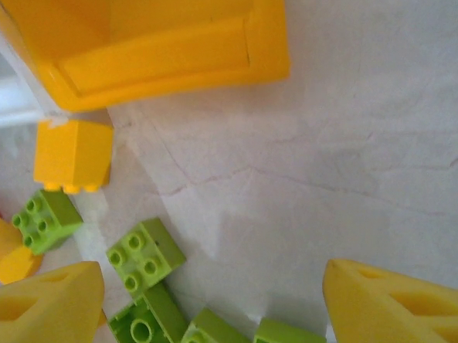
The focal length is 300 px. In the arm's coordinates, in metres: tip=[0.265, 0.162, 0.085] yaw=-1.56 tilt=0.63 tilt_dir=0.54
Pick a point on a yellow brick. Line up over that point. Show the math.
Yellow brick: at (72, 155)
Going straight down, the gripper lands at: (260, 236)
Error right in the image ≈ -0.099 m
Error up in the image ≈ 0.046 m
Image right, in the arm's axes = (cos(yaw), sin(yaw)) = (cos(-1.56), sin(-1.56)) = (0.011, -1.000)
Image up, in the arm's axes = (-sin(yaw), cos(yaw)) = (1.000, 0.011)
Move = error right · image right + error up · image up = -0.099 · (0.011, -1.000) + 0.046 · (1.000, 0.011) = (0.045, 0.100) m
Goal = tip + move = (0.265, 0.162) + (0.045, 0.100) = (0.310, 0.262) m
Distance to move = √(0.045² + 0.100²) = 0.110 m
Lined up to begin with (within 0.02 m)? 0.110 ≥ 0.02, so no
